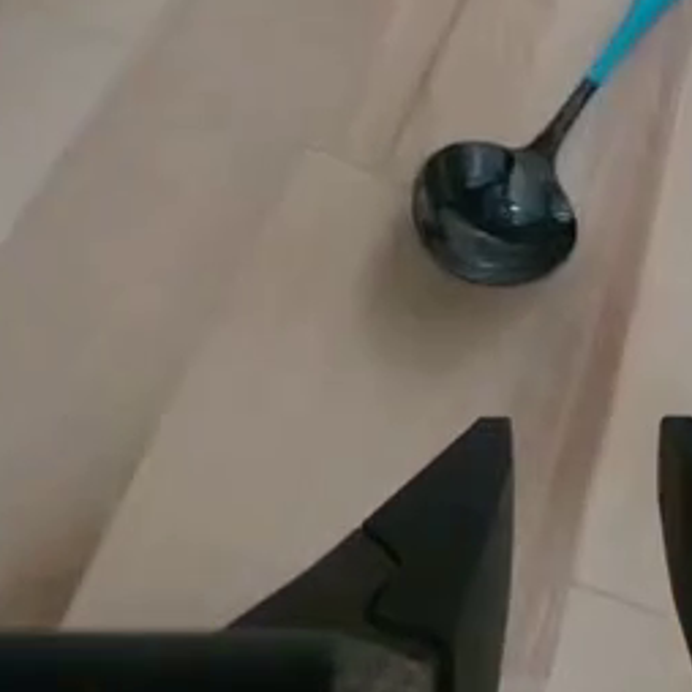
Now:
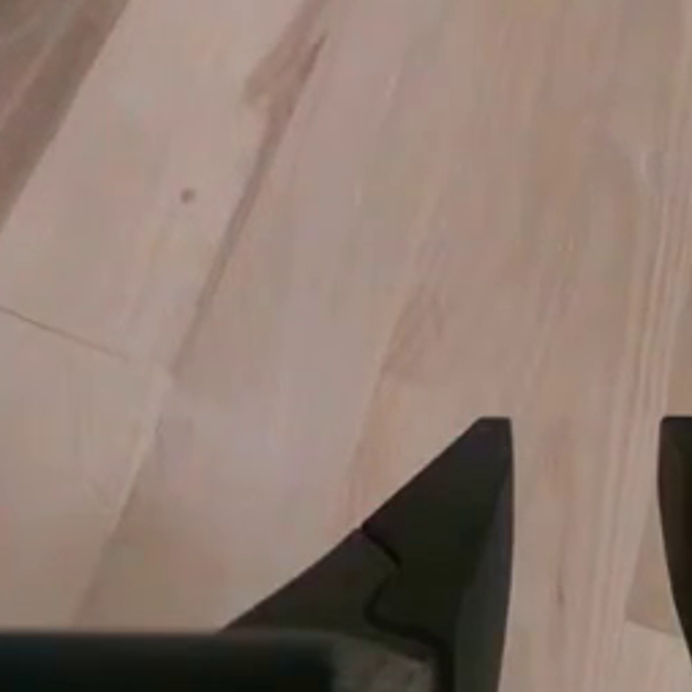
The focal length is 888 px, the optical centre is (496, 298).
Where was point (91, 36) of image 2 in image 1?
[620, 314]
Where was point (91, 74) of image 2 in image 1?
[627, 350]
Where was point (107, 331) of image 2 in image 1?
hidden
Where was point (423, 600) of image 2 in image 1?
on the gripper
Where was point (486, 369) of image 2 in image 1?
out of view
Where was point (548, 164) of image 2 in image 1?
out of view
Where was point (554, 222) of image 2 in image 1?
out of view
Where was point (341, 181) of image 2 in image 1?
out of view
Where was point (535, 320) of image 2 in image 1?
out of view
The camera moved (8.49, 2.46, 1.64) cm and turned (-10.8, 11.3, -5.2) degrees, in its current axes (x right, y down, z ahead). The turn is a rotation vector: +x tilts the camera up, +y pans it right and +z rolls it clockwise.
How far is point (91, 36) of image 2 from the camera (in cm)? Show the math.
Match in image 1: (620, 314)
Lens distortion: small
Corrected for the turn = (620, 314) rotated by (10.8, -11.3, 5.2) degrees = (450, 149)
Shift in x = 450 - 91 = 359 px
Pixels from centre = 450 - 496 = -46 px
Depth = (focal length · move right - pixels from centre · move ahead) / shift = (888 · 8.49 - (-46) · 1.64) / 359 = (7539.12 - (-75.44)) / 359 = 7614.56 / 359 = 21.2 cm
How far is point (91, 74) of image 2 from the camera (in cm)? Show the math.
Match in image 1: (627, 350)
Lens distortion: small
Corrected for the turn = (627, 350) rotated by (10.8, -11.3, 5.2) degrees = (453, 186)
Shift in x = 453 - 91 = 362 px
Pixels from centre = 453 - 496 = -43 px
Depth = (focal length · move right - pixels from centre · move ahead) / shift = (888 · 8.49 - (-43) · 1.64) / 362 = (7539.12 - (-70.52)) / 362 = 7609.64 / 362 = 21.0 cm
